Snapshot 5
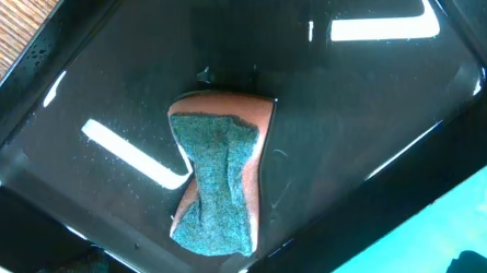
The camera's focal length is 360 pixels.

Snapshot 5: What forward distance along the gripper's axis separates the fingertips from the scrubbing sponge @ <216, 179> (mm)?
87 millimetres
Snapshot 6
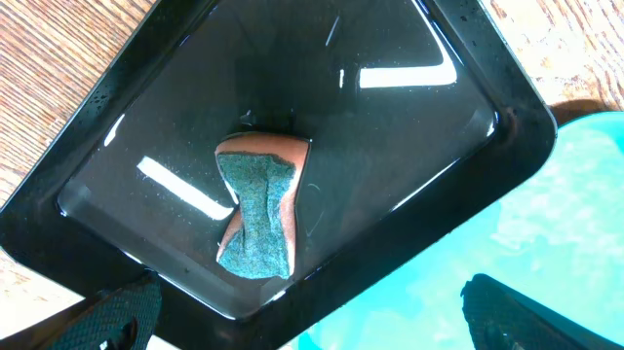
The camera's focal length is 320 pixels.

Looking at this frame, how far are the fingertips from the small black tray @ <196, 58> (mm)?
144 millimetres
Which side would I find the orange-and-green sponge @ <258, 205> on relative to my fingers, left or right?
Left
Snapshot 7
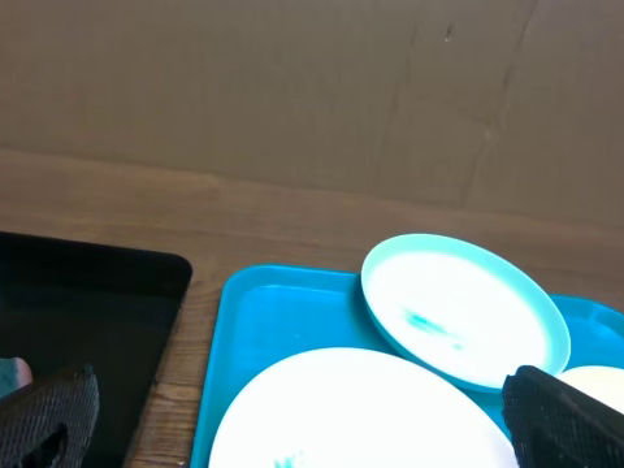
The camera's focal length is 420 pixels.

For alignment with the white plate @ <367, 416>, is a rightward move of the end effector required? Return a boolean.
True
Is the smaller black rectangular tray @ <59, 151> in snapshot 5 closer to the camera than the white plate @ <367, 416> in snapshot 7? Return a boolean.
True
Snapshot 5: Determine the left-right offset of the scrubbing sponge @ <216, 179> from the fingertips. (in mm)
Left: 33 millimetres
